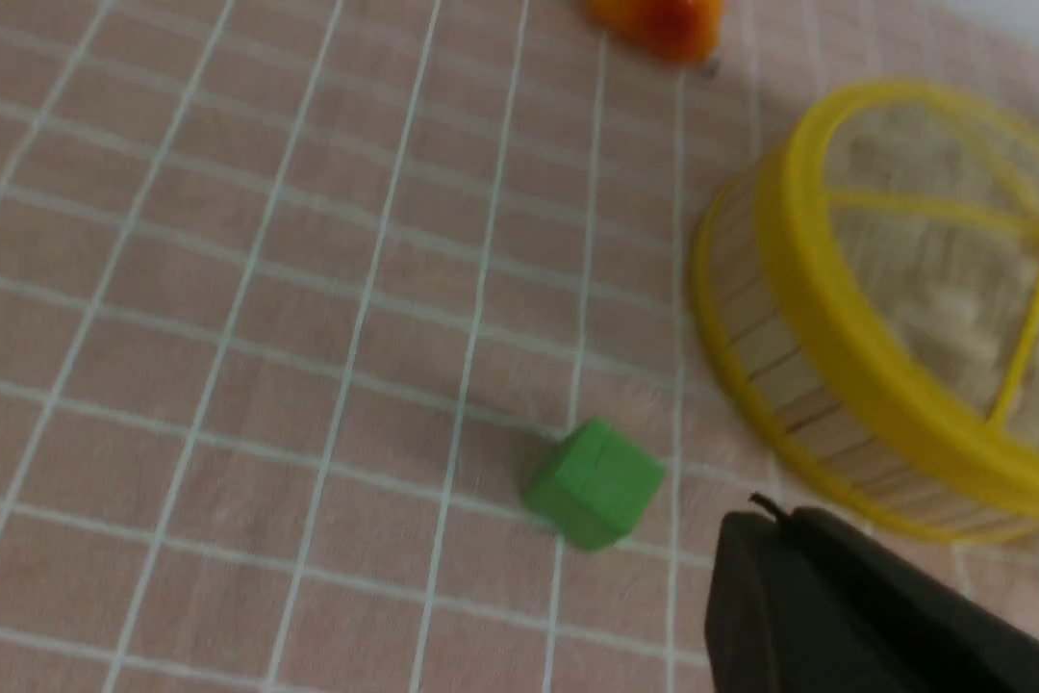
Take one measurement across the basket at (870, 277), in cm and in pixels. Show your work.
Physical span ≈ 20.5 cm
Edge pixels: (868, 84), (868, 517)
Apparent span = 517 - 84 = 433 px
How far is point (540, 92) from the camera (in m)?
0.456
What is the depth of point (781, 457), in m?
0.387
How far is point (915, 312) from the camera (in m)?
0.338
